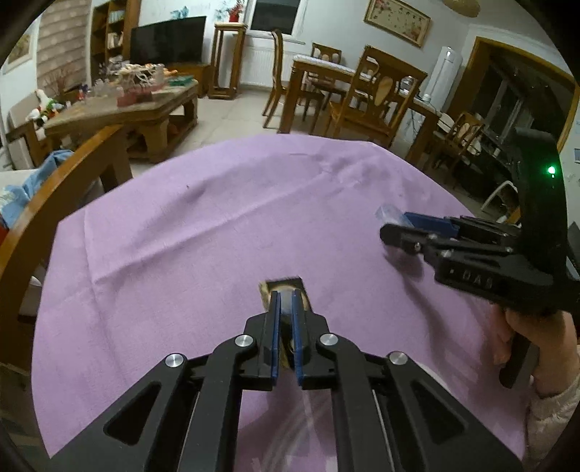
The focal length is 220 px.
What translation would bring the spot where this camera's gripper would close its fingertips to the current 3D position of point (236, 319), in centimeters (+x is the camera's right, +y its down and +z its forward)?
(-3.0, 1.2, 0.3)

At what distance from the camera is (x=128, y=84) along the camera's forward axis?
46.93 inches

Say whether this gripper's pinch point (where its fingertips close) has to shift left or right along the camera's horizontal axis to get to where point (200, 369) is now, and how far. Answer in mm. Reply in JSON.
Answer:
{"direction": "left", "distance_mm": 31}

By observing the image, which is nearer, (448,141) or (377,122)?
(377,122)

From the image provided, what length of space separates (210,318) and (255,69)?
11.812 feet

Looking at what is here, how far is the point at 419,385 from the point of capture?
0.052 meters

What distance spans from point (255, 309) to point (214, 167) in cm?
14.5

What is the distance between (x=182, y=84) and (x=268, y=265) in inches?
79.51

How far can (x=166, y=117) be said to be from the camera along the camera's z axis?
1.237 meters

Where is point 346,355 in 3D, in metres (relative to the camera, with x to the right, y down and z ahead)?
(0.022, 0.039, 0.070)

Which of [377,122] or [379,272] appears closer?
[379,272]

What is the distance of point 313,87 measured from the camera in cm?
200.7

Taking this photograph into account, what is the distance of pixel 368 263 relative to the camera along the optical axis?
0.581ft

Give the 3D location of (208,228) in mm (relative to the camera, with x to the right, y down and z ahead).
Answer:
(-59, -12, 168)

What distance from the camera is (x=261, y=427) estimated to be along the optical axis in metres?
0.093

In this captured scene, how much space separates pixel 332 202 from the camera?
0.699 ft

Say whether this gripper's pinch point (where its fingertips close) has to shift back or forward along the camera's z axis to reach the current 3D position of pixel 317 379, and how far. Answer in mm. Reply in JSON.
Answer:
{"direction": "back", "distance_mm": 63}

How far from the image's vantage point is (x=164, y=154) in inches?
53.52

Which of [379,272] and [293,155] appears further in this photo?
[293,155]

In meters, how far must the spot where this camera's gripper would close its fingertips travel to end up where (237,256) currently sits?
0.051

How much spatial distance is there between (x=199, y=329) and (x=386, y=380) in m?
0.108

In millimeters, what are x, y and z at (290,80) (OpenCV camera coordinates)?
(48, -1323, 1474)

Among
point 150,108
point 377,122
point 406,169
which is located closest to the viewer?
point 406,169

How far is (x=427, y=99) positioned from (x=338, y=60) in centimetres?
151.8

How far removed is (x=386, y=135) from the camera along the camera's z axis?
1341 mm

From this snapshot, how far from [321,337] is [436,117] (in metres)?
2.218

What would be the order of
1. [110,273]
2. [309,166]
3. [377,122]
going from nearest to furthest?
[110,273] < [309,166] < [377,122]
